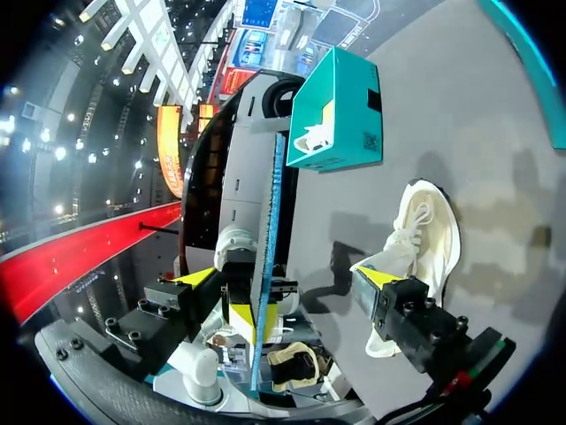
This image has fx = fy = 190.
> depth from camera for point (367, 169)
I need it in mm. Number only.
449
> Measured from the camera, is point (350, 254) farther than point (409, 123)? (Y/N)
Y
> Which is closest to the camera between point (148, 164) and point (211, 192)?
point (211, 192)
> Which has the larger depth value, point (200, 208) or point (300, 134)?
point (200, 208)
